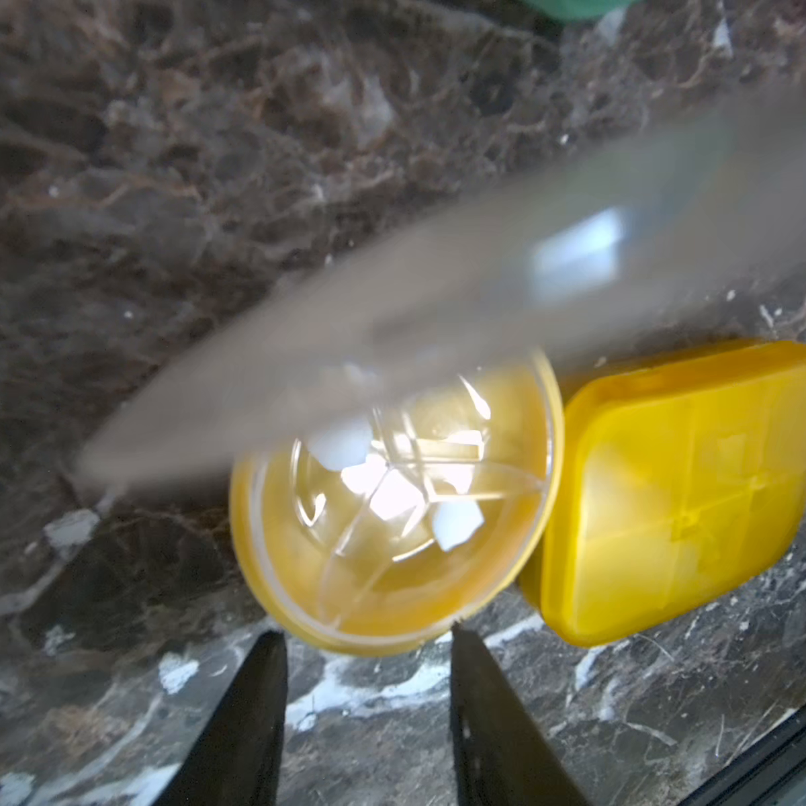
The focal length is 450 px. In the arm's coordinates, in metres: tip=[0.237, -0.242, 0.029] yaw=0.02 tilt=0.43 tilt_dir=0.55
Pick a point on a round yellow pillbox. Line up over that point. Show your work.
Round yellow pillbox: pixel (391, 545)
Going straight down, the gripper lands at: (337, 599)
Offset right in the picture: about 0.008 m
Offset up in the picture: about 0.019 m
Picture right, in the arm's axes = (cos(yaw), sin(yaw)) = (cos(0.02), sin(0.02)) = (1.000, 0.020)
Picture up, in the arm's axes = (-sin(yaw), cos(yaw)) = (-0.020, 1.000)
Move = offset right * picture right + offset up * picture up = 0.008 * (1.000, 0.020) + 0.019 * (-0.020, 1.000) = (0.008, 0.019) m
New position = tip + move = (0.237, -0.242) + (0.008, 0.019) = (0.245, -0.223) m
Distance to move = sqrt(0.008^2 + 0.019^2) = 0.021 m
Lined up to begin with (within 0.02 m)? 0.021 >= 0.02, so no
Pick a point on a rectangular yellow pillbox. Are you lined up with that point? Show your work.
Rectangular yellow pillbox: pixel (684, 488)
Going straight down, the gripper lands at: (337, 599)
Offset right in the picture: about 0.084 m
Offset up in the picture: about 0.023 m
Picture right, in the arm's axes = (cos(yaw), sin(yaw)) = (cos(0.02), sin(0.02)) = (1.000, 0.020)
Picture up, in the arm's axes = (-sin(yaw), cos(yaw)) = (-0.020, 1.000)
Move = offset right * picture right + offset up * picture up = 0.084 * (1.000, 0.020) + 0.023 * (-0.020, 1.000) = (0.084, 0.025) m
New position = tip + move = (0.237, -0.242) + (0.084, 0.025) = (0.321, -0.217) m
Distance to move = sqrt(0.084^2 + 0.025^2) = 0.088 m
Lined up (within 0.02 m)? 0.088 >= 0.02, so no
